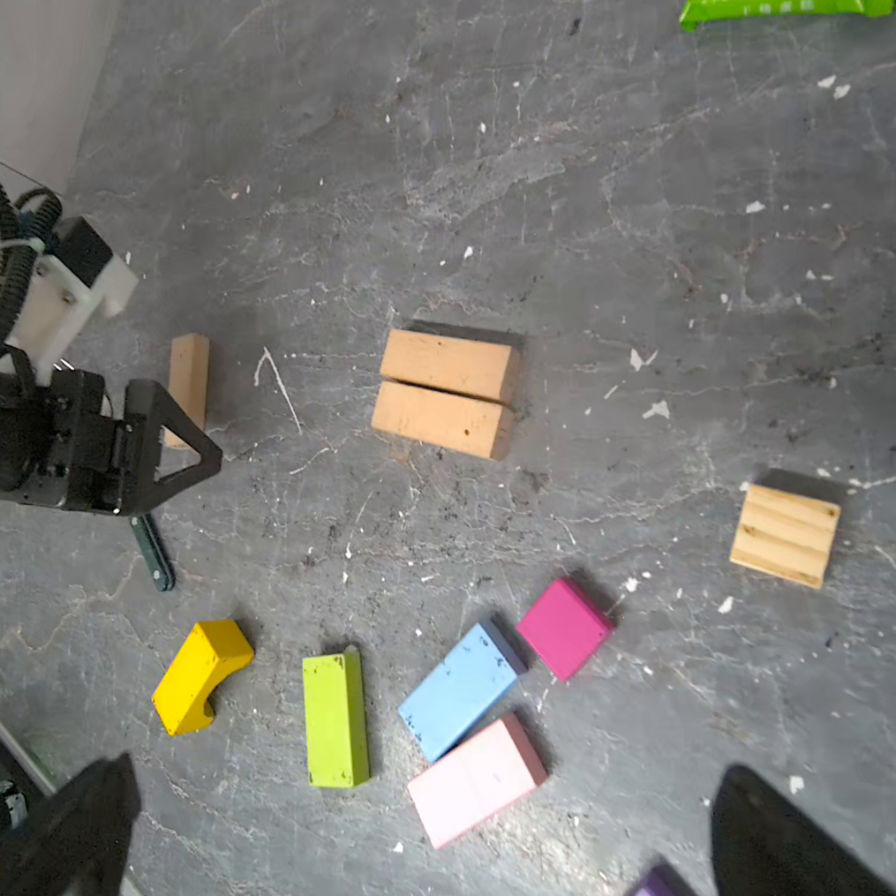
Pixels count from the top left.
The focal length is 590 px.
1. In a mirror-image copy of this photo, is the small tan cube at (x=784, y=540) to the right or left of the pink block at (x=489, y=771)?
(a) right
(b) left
(b) left
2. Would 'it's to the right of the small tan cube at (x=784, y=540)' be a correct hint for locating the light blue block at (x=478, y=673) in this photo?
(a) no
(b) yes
(a) no
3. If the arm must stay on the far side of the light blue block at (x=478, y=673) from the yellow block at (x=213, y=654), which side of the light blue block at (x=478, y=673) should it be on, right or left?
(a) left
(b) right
(b) right
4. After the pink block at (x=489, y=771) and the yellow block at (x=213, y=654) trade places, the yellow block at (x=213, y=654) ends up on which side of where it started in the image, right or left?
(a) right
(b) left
(a) right
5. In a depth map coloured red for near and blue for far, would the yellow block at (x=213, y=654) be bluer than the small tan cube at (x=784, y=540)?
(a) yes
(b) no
(a) yes
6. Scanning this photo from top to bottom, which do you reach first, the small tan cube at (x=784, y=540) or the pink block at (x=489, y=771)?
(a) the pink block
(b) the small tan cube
(b) the small tan cube
